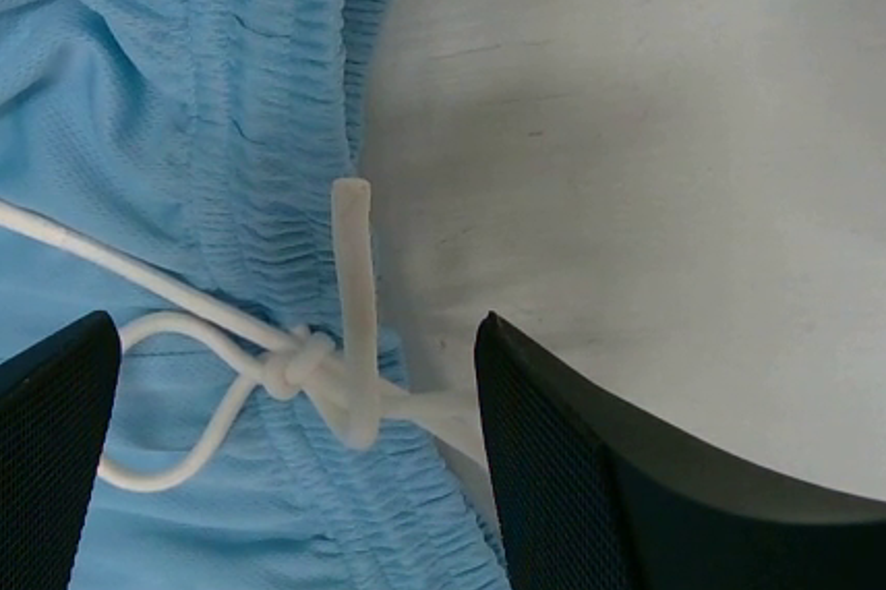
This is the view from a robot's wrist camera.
Prompt: Along the approach direction, how far must the gripper still advance to reach the drawstring near (307, 363)?
Response: roughly 2.4 centimetres

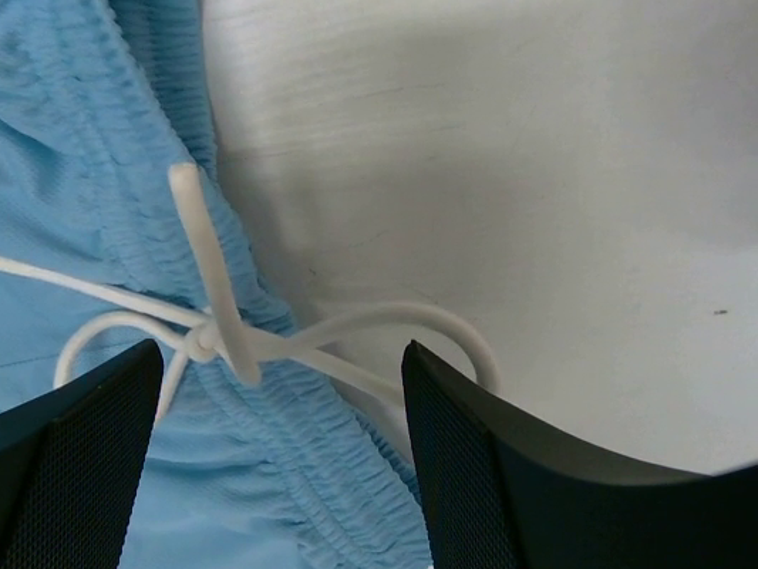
Prompt: Along the approach direction, how far must the gripper still advance to reach the waistband near (118, 97)?
Response: roughly 6.6 centimetres

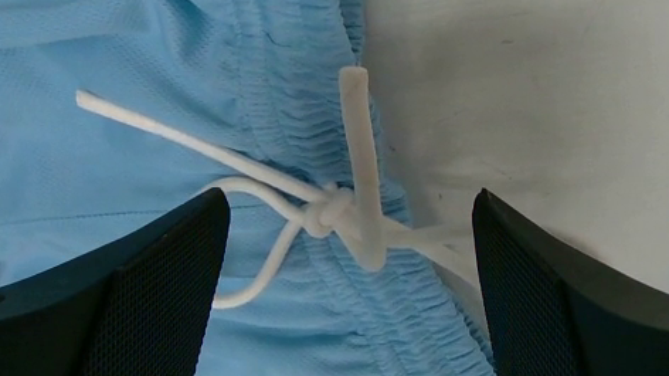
Prompt: Along the approach direction, how far must the gripper still advance to reach the white drawstring knot near (333, 212)?
Response: roughly 1.9 centimetres

